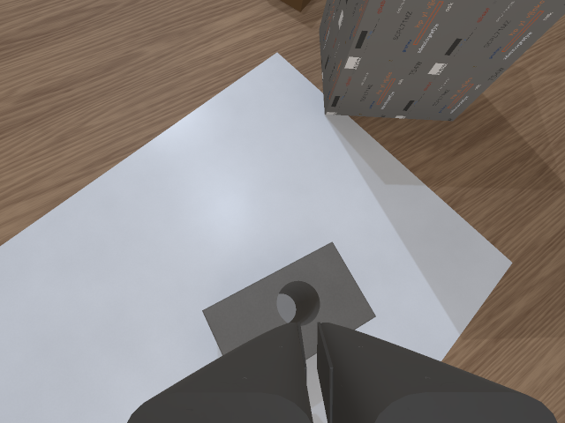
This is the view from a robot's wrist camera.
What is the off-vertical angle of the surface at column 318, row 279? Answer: approximately 90 degrees
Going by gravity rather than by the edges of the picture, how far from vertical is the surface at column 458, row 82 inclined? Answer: approximately 0 degrees
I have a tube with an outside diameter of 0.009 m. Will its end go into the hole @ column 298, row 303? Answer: yep
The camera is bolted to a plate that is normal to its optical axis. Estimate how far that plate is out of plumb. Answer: approximately 70 degrees
